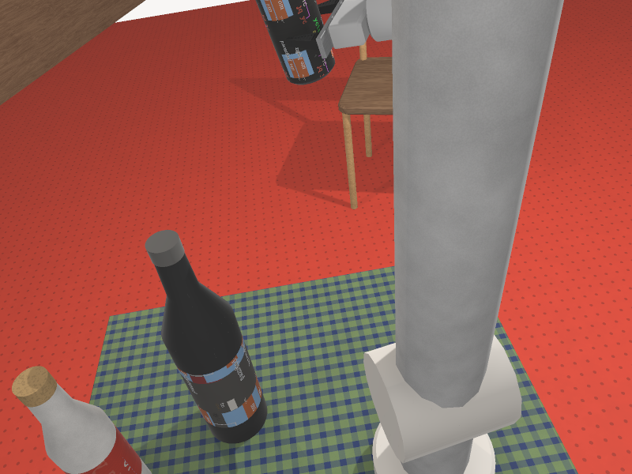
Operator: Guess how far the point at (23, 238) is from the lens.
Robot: Approximately 218.0 centimetres.
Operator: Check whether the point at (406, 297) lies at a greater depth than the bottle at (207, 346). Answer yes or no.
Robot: No
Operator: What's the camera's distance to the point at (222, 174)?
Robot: Roughly 237.0 centimetres.
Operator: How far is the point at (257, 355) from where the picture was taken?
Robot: 70.7 centimetres from the camera.
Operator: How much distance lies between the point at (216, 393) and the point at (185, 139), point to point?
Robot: My estimate is 229.9 centimetres.
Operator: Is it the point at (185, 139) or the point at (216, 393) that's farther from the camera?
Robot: That would be the point at (185, 139).
